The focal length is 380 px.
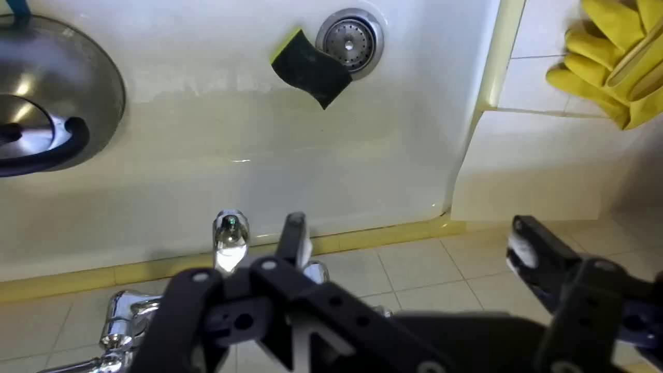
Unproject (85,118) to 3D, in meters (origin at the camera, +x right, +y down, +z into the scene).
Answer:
(-0.310, -0.086, 0.473)

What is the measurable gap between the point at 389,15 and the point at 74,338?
62.1 cm

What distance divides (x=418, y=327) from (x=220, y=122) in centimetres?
58.8

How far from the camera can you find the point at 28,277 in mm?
523

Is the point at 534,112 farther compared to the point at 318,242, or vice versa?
the point at 318,242

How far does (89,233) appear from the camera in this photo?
566 mm

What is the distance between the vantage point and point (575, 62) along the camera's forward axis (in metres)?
0.47

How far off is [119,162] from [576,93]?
2.240 feet

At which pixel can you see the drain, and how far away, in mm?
(350, 44), 605 mm

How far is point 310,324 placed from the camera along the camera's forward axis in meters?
0.09

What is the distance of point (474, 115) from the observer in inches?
20.98

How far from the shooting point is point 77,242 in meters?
0.55

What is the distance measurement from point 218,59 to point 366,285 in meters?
0.40

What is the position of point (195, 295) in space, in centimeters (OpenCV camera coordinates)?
(-3.6, 2.8, 9.9)

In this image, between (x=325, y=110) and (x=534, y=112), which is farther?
(x=325, y=110)

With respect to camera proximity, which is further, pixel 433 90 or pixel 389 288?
pixel 433 90

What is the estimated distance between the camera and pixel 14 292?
1.695ft

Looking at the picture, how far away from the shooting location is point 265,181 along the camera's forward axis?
659mm
